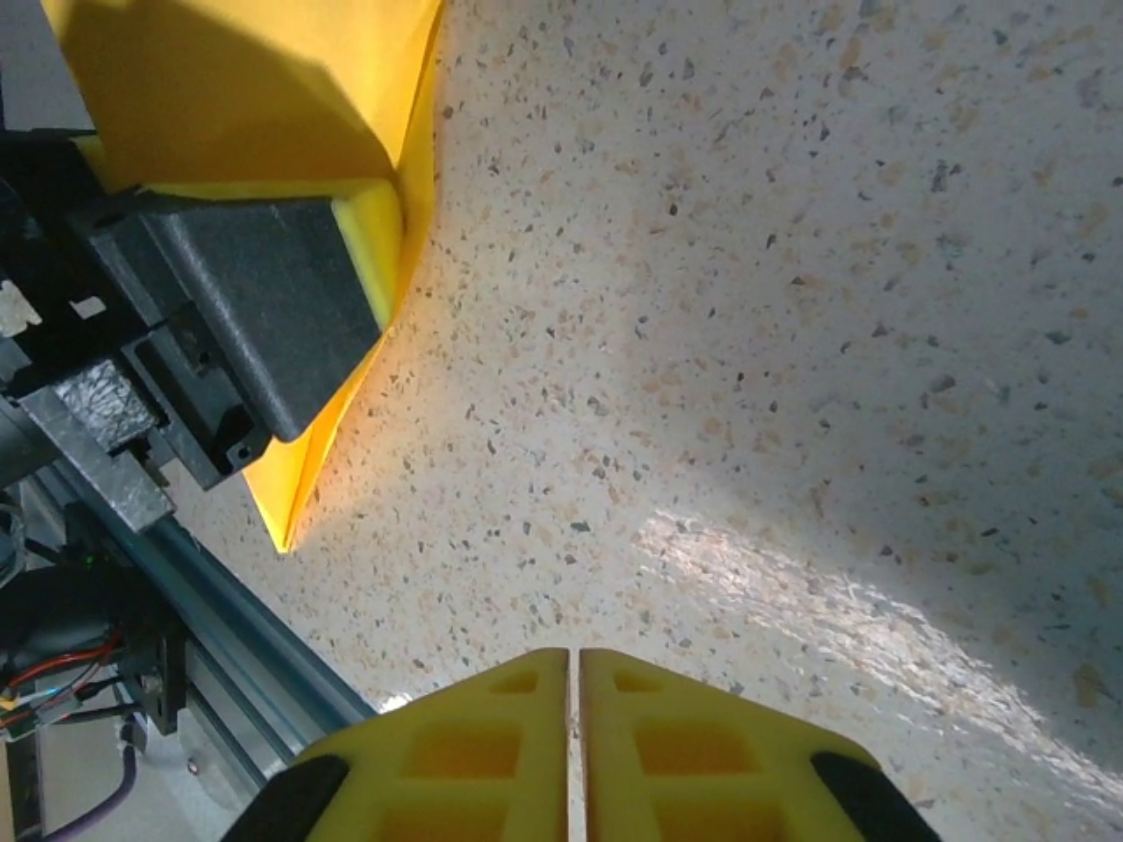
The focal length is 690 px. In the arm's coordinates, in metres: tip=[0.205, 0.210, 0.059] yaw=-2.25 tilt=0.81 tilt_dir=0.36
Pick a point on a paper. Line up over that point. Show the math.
Paper: pixel (200, 88)
Where the gripper would land: (754, 591)
Error right in the image ≈ -0.125 m
Error up in the image ≈ 0.113 m
Image right, in the arm's axes = (cos(yaw), sin(yaw)) = (cos(-2.25), sin(-2.25)) = (-0.628, -0.778)
Image up, in the arm's axes = (-sin(yaw), cos(yaw)) = (0.778, -0.628)
Move = error right × image right + error up × image up = -0.125 × (-0.628, -0.778) + 0.113 × (0.778, -0.628) = (0.166, 0.026) m
New position = tip + move = (0.205, 0.210) + (0.166, 0.026) = (0.371, 0.236) m
Distance to move = √(0.166² + 0.026²) = 0.168 m
Already lined up (within 0.02 m)? 0.168 ≥ 0.02, so no
